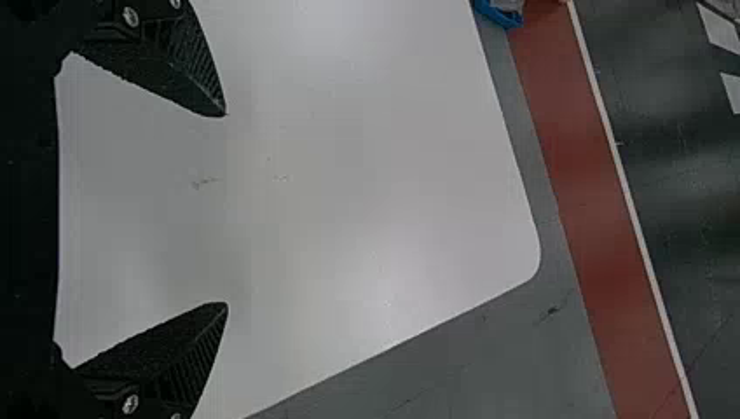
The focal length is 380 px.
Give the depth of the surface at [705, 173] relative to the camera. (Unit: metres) 3.566 m.
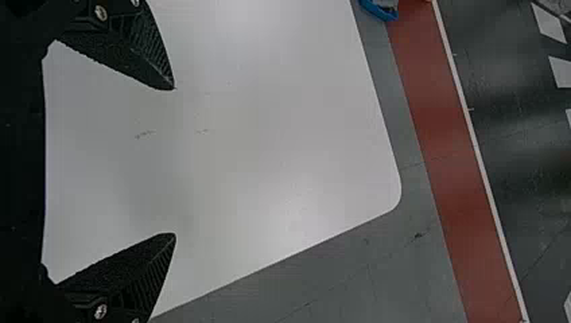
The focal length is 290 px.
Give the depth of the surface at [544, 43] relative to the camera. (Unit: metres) 4.788 m.
